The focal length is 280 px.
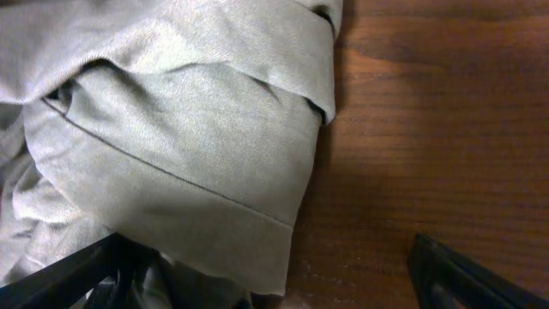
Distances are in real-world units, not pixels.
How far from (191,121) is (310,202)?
56 millimetres

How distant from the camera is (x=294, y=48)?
93 millimetres

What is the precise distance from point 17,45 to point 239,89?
9.9 centimetres

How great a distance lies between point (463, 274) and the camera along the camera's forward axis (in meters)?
0.069

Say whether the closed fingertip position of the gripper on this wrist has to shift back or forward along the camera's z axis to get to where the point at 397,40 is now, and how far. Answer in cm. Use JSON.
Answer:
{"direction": "forward", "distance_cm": 1.9}

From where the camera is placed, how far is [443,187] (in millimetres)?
101

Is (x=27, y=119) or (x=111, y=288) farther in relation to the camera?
(x=27, y=119)

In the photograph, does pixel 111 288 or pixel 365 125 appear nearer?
pixel 111 288

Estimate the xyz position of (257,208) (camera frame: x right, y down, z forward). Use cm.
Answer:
(-0.5, 1.8, 9.4)

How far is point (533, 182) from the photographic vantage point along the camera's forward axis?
0.094 m

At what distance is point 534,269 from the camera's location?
9.0cm

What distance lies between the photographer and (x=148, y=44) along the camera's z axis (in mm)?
95

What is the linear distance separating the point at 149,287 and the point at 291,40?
0.312ft

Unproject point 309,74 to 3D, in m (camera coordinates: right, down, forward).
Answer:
(0.013, -0.027, 0.095)

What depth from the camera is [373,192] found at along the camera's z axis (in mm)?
106

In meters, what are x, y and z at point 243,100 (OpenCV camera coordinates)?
(-0.010, -0.018, 0.095)

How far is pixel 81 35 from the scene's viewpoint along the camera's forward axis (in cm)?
10.6

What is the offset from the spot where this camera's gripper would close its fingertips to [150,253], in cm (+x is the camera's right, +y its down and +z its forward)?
(-4.2, 0.0, 0.1)

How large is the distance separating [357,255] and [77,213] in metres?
0.103

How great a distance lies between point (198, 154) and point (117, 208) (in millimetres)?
33

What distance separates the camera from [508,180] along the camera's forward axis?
9.6 centimetres

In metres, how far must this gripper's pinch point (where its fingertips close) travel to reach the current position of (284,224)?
0.011

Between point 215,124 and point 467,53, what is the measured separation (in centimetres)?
9.9

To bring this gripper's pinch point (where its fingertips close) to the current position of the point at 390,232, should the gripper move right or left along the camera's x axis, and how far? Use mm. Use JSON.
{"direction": "right", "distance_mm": 44}
